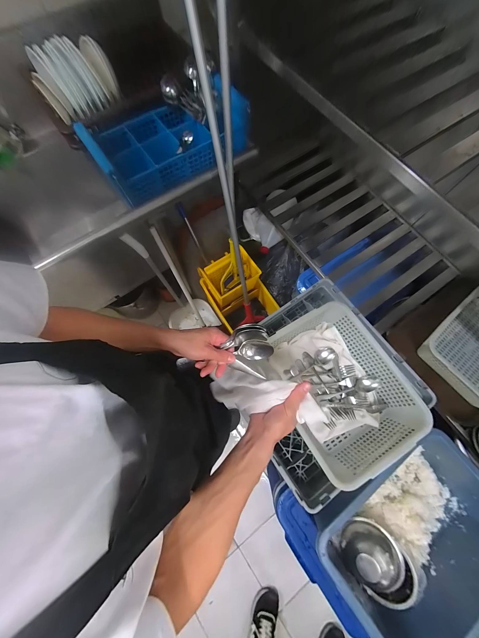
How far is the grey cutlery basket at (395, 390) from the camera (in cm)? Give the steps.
Endpoints: (292, 322), (393, 463)
True size ≈ 49.2 cm
Apparent size = √((393 - 292)² + (463 - 322)²) = 173 px
Focal length ≈ 220 px
Distance = focal length · true size / apparent size = 220 · 49.2 / 173 = 62.6 cm
